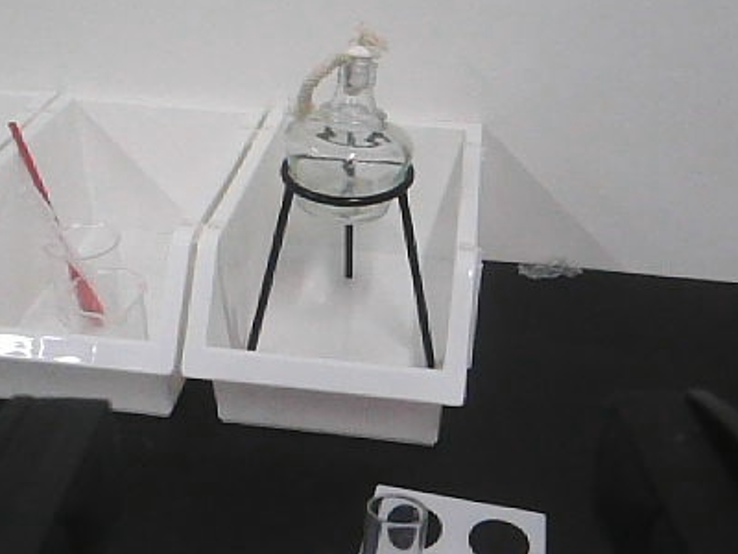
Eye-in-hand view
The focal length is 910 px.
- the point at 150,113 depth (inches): 26.4
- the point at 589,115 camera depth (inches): 25.2
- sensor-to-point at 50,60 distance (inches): 26.3
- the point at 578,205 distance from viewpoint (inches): 26.8
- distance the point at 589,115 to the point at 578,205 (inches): 2.9
